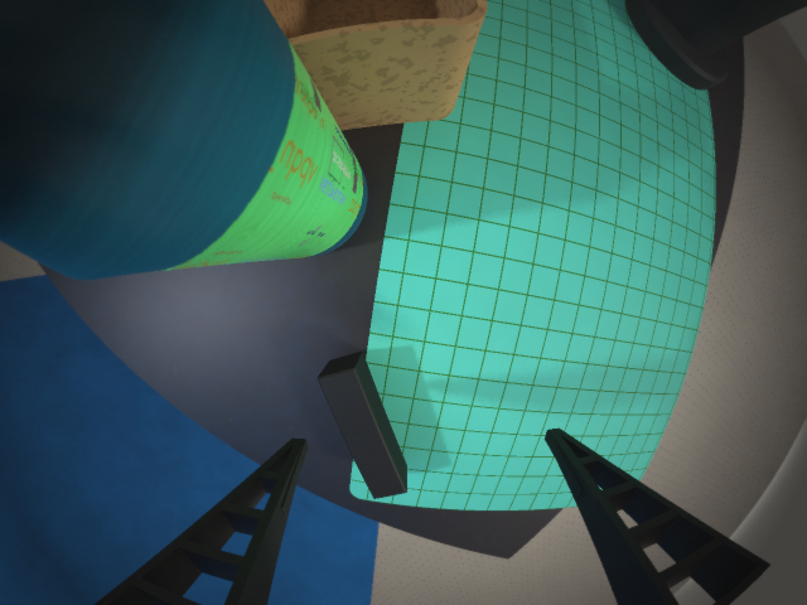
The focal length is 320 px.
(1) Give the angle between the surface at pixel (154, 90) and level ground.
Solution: roughly 65 degrees
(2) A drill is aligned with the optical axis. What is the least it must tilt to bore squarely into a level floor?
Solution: roughly 9 degrees
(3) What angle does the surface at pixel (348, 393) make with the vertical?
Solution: roughly 90 degrees
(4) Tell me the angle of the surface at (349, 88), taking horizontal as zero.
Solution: roughly 90 degrees
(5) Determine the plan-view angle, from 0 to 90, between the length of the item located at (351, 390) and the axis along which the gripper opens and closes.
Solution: roughly 73 degrees
